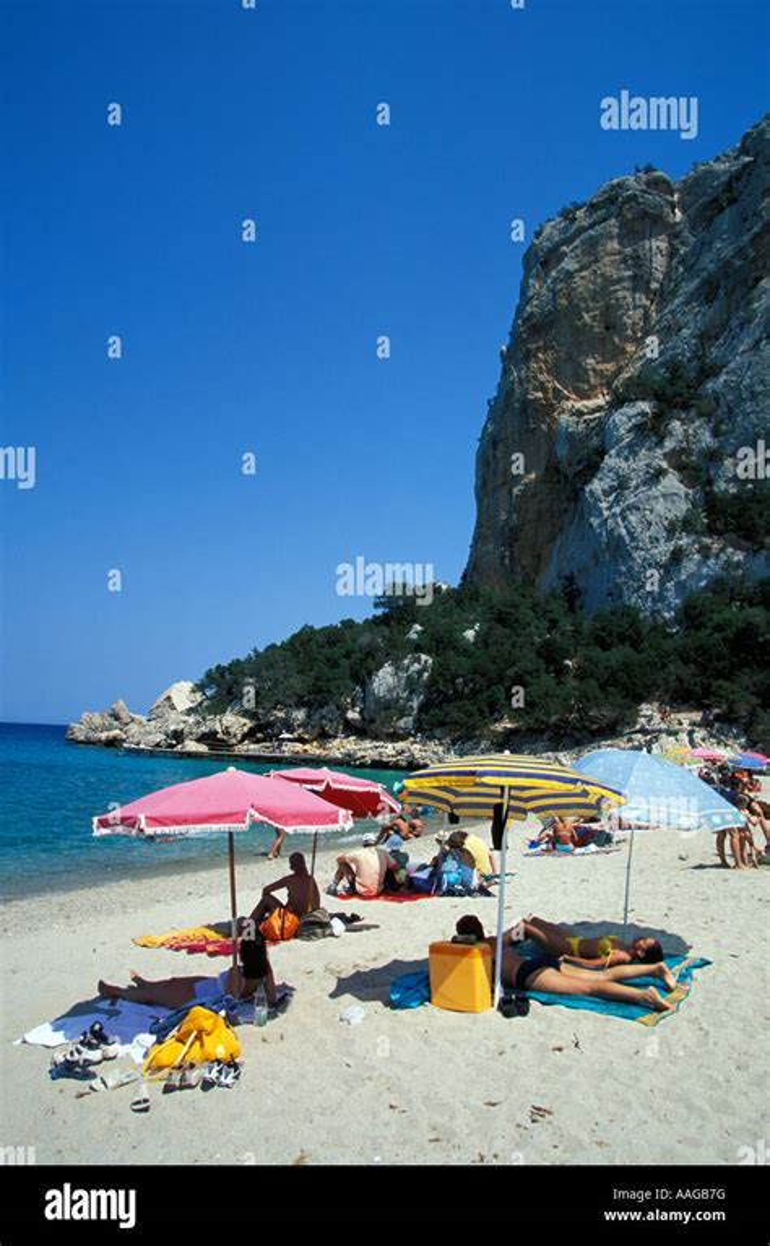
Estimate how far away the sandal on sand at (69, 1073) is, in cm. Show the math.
Opposite edges: (48, 1072), (95, 1072)
True span ~ 35.2 cm
Apparent span = 95 - 48 = 47 px
Focal length ~ 820 px
Distance = focal length * true span / apparent span = 820 * 35.2 / 47 = 614.1 cm
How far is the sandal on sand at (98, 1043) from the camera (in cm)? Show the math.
Opposite edges: (89, 1025), (114, 1058)
True span ~ 32.8 cm
Apparent span = sqrt((114 - 89)**2 + (1058 - 1025)**2) = 41 px
Distance = focal length * true span / apparent span = 820 * 32.8 / 41 = 656.0 cm
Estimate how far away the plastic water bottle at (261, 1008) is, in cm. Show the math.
Opposite edges: (261, 984), (260, 1027)
True span ~ 36.6 cm
Apparent span = sqrt((261 - 260)**2 + (1027 - 984)**2) = 43 px
Distance = focal length * true span / apparent span = 820 * 36.6 / 43 = 698.0 cm
